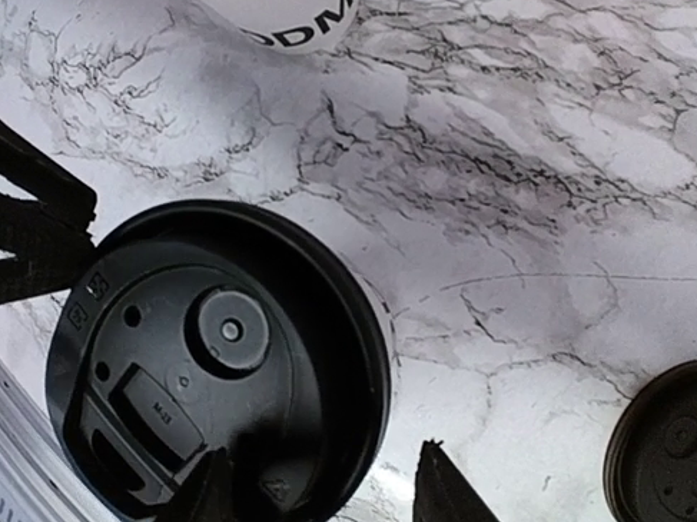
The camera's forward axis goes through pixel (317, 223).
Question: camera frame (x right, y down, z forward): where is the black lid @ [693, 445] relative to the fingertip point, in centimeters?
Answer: [15.4, 4.0, 5.4]

